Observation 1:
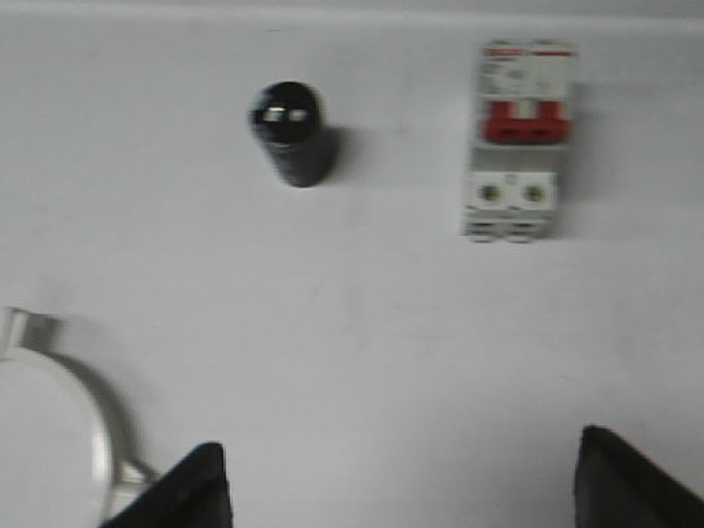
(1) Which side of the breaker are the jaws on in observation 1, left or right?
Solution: left
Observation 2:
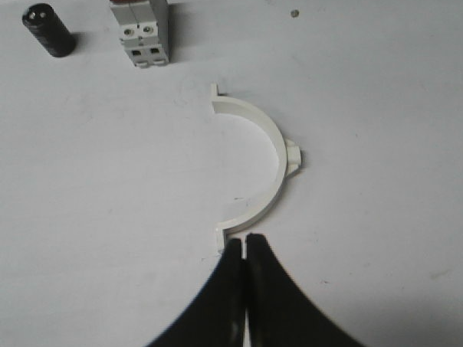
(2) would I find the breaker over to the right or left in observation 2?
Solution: left
